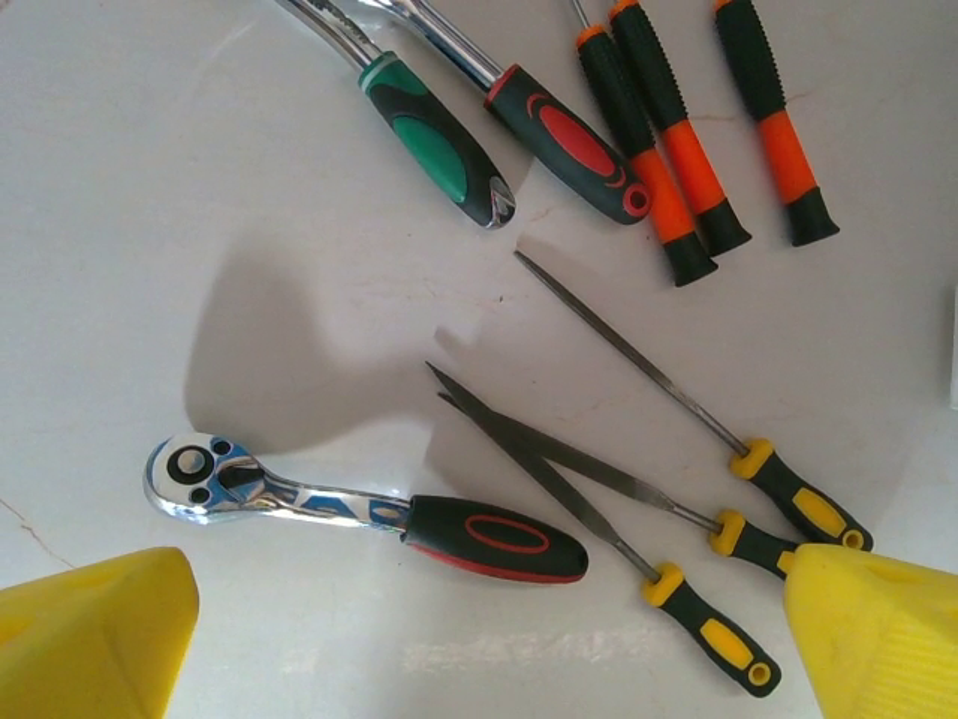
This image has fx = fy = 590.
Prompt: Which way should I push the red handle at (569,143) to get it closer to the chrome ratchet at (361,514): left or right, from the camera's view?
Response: left

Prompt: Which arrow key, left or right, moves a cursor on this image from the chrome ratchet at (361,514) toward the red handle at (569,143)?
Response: right

